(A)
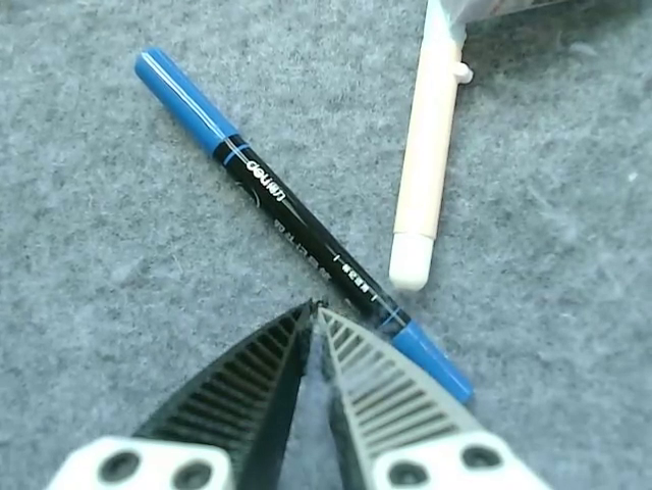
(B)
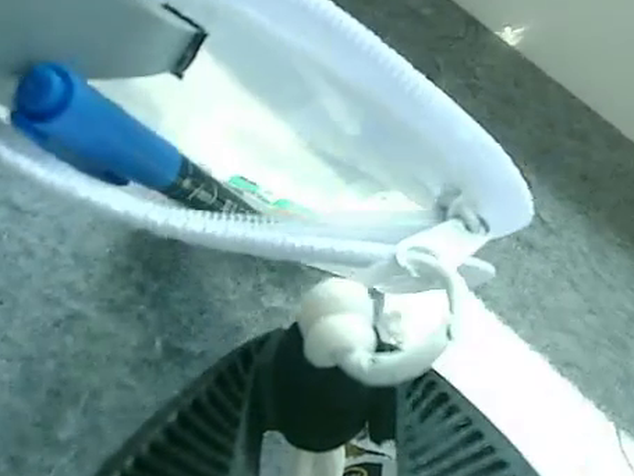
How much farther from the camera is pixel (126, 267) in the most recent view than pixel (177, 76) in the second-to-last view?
13.9 centimeters

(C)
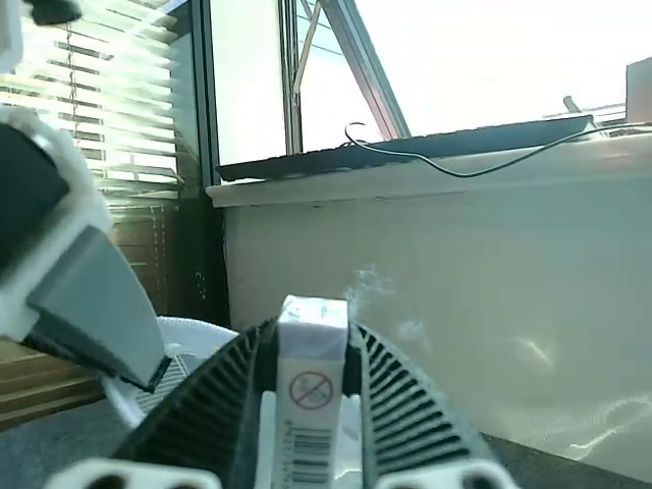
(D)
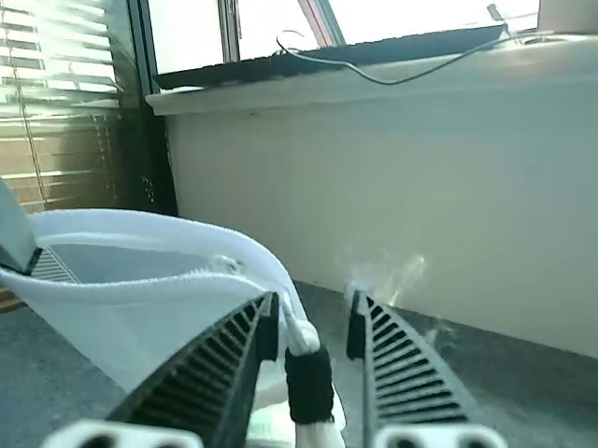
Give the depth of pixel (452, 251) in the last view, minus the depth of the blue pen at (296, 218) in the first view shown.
29.2 centimeters

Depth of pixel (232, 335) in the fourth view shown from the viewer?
~10.6 centimeters

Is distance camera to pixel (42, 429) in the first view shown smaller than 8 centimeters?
no

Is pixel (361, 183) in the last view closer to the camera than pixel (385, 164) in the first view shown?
no

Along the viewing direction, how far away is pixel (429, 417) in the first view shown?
~8.7 centimeters

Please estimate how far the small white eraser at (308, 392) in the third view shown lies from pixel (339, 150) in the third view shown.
~38.7 centimeters

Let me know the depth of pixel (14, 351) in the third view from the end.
~25.3 centimeters

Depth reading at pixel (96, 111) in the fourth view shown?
~64.3 centimeters

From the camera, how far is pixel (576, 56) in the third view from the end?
~43.0 centimeters

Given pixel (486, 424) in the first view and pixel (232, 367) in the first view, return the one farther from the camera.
pixel (486, 424) in the first view

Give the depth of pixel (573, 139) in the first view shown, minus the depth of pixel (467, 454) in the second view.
4.3 centimeters

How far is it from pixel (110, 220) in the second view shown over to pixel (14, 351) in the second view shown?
~7.0 centimeters

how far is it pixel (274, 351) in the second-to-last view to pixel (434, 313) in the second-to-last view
~37.6 centimeters

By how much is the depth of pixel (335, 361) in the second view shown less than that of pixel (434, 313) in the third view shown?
36.0 centimeters

